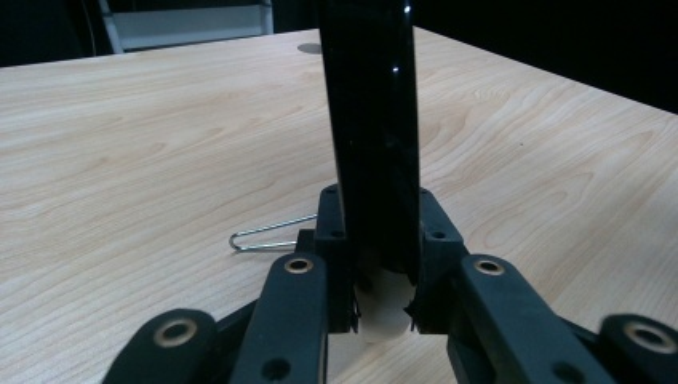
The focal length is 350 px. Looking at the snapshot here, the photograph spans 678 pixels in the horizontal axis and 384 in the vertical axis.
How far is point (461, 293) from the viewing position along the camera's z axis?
0.233 feet

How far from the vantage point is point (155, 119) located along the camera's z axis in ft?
1.02

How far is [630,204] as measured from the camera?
0.871 ft

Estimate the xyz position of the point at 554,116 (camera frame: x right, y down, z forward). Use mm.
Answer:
(238, -85, 382)

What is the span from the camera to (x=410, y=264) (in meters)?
0.08

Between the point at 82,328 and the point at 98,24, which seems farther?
the point at 98,24

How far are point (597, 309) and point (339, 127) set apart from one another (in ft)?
0.66

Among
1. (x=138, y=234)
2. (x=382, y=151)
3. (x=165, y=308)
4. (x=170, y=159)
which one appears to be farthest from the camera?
(x=170, y=159)

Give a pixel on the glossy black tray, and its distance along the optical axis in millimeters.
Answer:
[371,120], 65 millimeters

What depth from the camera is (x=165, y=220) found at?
0.22 meters

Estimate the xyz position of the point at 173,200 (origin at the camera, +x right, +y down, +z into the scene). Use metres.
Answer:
(-0.111, 0.005, 0.232)

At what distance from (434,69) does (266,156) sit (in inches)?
11.85

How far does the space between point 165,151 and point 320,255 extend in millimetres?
242

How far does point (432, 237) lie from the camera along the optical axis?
0.256 feet

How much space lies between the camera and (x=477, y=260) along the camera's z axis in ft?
0.24

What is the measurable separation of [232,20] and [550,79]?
1.70 m

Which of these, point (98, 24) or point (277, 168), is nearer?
point (277, 168)

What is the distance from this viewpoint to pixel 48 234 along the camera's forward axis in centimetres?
20.1
